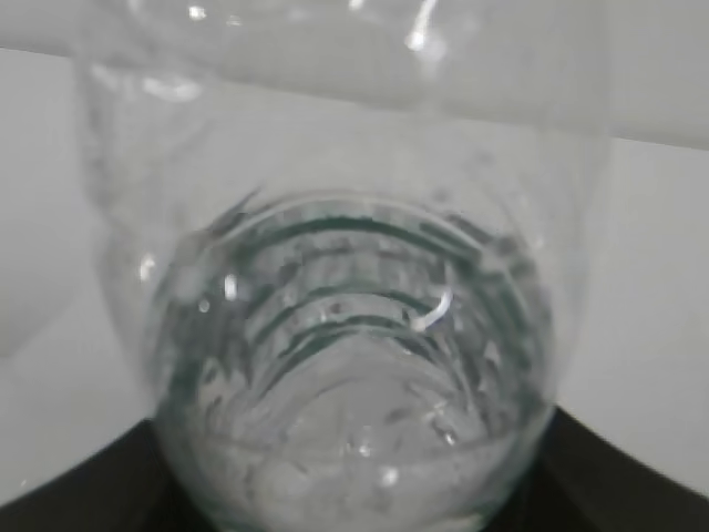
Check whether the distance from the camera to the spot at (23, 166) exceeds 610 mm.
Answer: No.
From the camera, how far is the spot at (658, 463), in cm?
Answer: Approx. 21.1 cm.
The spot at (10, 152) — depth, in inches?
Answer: Approx. 16.1 in.
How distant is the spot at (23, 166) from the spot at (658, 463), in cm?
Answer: Approx. 42.2 cm.
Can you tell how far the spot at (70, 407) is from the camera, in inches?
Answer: Approx. 9.2 in.
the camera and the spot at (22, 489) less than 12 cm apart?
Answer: No.
